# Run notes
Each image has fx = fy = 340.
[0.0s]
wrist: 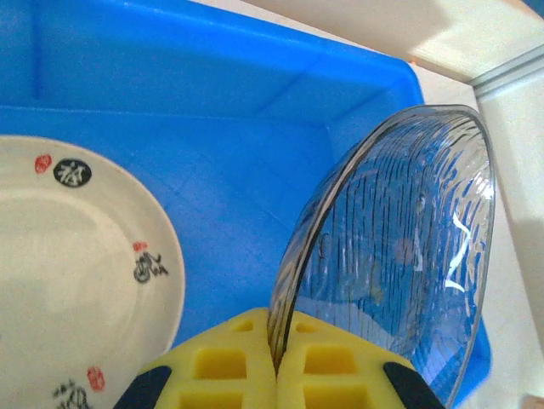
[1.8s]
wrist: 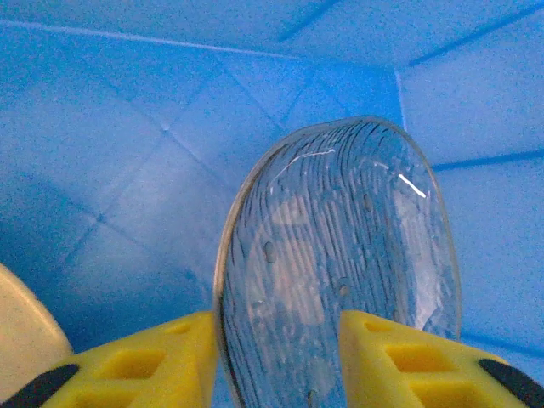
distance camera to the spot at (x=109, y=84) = 0.099 m.
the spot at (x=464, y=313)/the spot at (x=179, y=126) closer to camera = The spot at (x=179, y=126).
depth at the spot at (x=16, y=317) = 0.071 m.
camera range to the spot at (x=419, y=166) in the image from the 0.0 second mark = 0.148 m.
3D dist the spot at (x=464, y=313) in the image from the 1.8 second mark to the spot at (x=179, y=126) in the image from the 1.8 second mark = 0.173 m.
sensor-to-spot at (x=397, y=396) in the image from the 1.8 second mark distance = 0.054 m.
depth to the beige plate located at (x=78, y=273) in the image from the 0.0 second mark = 0.180 m.
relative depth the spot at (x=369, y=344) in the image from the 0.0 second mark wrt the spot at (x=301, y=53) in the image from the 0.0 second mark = -0.130 m.
